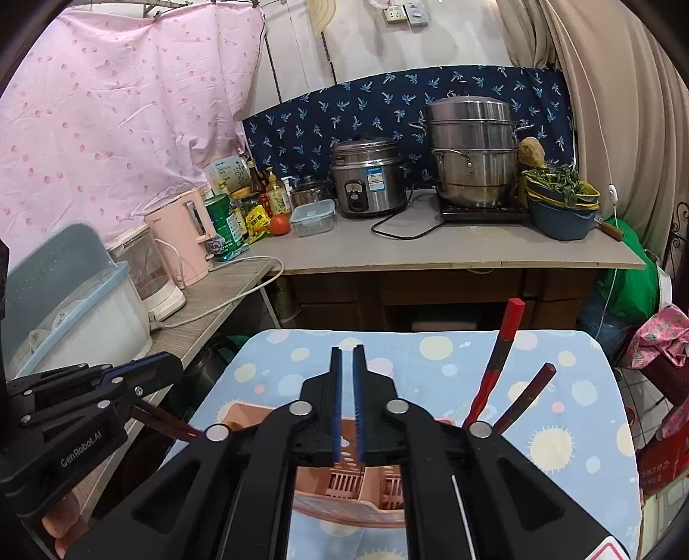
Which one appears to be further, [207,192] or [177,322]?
[207,192]

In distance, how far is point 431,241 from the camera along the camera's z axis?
0.646 metres

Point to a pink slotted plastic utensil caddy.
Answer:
(366, 487)

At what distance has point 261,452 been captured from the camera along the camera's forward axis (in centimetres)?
5.3

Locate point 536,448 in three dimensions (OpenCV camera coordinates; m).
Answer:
(0.225, 0.188, 0.213)

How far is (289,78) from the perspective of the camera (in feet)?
3.089

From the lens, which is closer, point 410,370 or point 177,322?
point 410,370

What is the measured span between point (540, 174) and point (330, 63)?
3.196ft

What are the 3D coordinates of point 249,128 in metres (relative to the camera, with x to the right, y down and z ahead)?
(-0.462, -0.766, 1.043)

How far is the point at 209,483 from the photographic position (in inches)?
1.61

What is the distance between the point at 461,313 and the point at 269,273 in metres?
0.779

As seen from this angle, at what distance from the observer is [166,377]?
126mm

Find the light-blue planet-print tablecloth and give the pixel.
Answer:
(560,435)

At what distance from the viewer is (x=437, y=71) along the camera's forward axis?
2.340 feet

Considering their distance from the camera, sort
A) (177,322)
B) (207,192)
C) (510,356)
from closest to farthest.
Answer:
(510,356)
(177,322)
(207,192)

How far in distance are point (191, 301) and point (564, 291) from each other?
1.033 meters

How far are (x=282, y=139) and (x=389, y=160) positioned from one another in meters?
0.577

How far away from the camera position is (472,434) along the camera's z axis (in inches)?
2.28

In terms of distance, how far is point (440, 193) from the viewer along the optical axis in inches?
29.80
